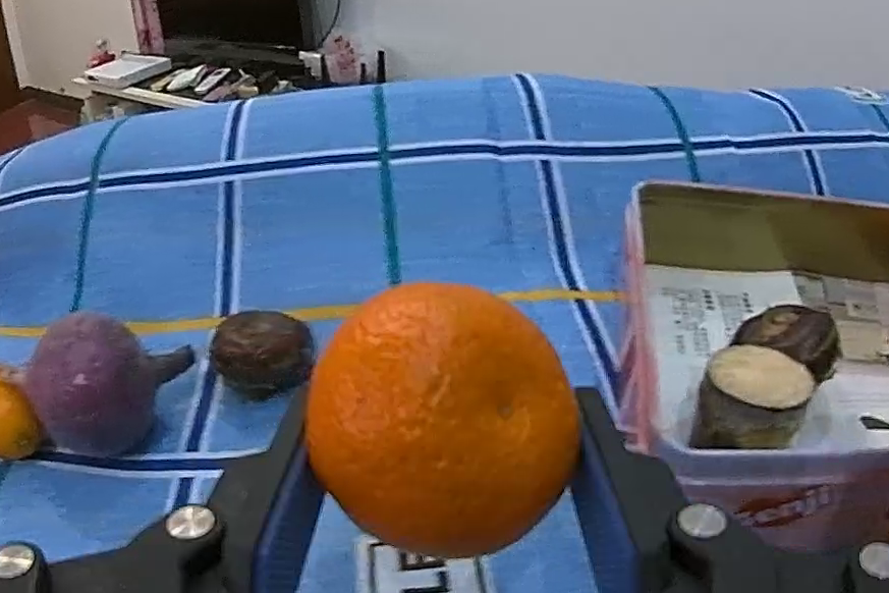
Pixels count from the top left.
Tell me if the big orange near <439, 402> is wider than 2 cm. Return a boolean. true
